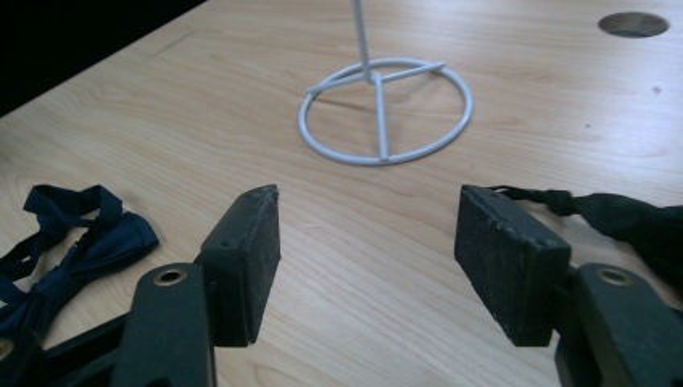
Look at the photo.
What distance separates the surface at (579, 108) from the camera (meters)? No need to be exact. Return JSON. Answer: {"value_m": 0.24}
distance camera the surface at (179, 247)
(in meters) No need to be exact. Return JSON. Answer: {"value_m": 0.22}
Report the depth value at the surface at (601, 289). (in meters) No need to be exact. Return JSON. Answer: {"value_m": 0.06}
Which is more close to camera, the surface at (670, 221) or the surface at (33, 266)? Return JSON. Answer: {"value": "surface at (670, 221)"}
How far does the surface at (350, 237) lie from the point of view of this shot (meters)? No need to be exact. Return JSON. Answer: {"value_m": 0.21}
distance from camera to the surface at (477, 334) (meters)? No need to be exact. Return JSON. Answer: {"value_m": 0.16}
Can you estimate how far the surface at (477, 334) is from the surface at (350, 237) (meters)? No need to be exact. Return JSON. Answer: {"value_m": 0.08}
